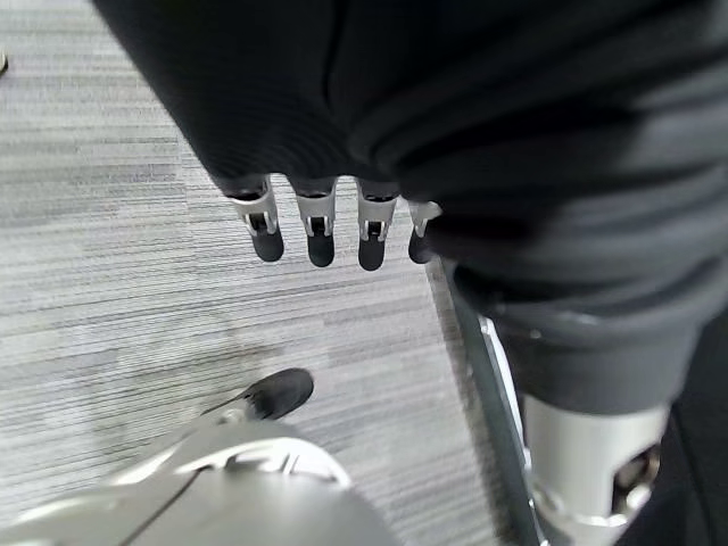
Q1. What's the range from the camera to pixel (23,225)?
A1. 523 mm

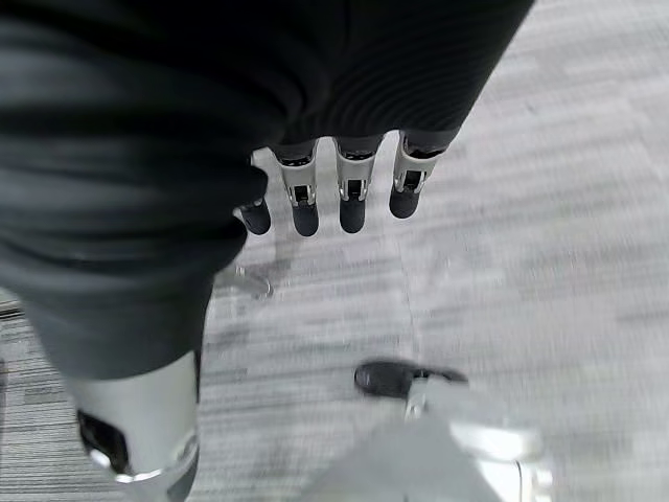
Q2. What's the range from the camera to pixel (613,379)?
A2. 518 mm

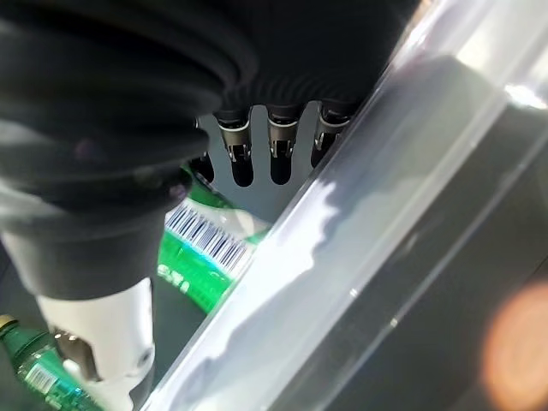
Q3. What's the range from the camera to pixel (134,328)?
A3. 76 mm

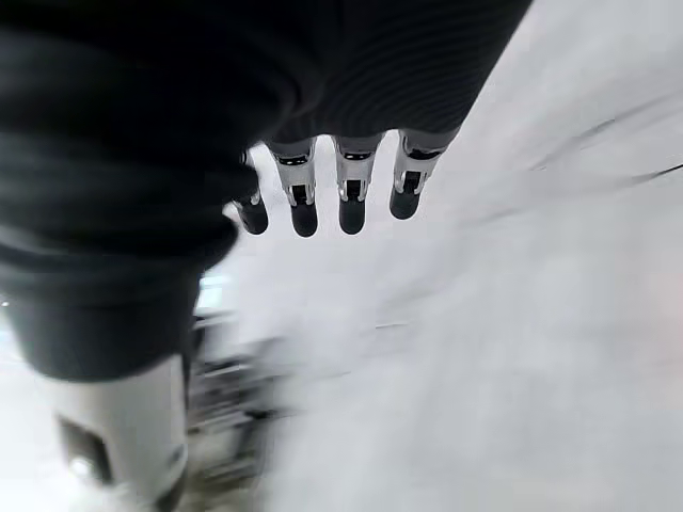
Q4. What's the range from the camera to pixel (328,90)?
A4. 73 mm

